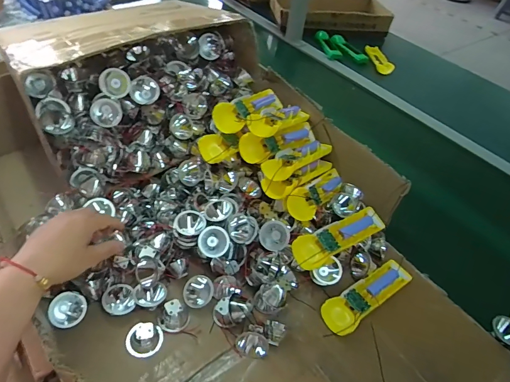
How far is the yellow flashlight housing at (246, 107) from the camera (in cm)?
61.7
